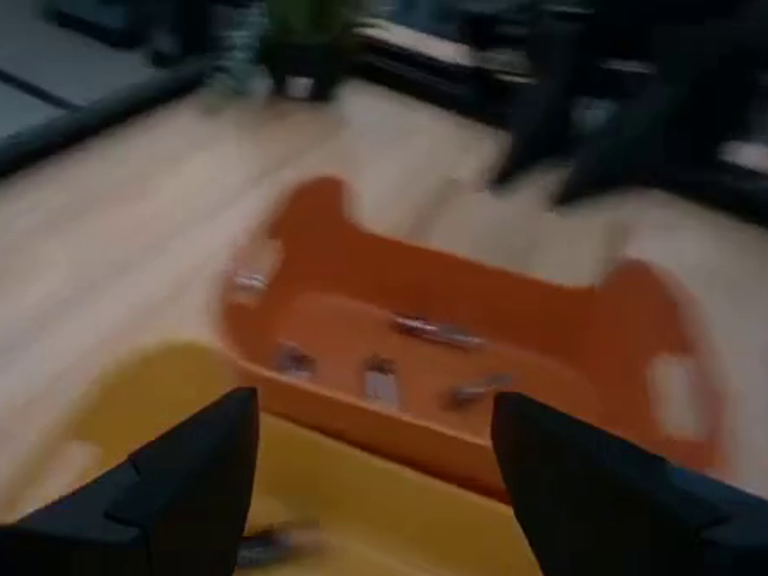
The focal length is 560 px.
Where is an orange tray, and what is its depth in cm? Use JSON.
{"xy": [581, 343], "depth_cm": 30.8}
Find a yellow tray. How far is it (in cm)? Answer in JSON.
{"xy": [425, 556], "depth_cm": 23.3}
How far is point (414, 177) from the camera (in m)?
0.458
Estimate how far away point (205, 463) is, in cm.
7.3
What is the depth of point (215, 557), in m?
0.078
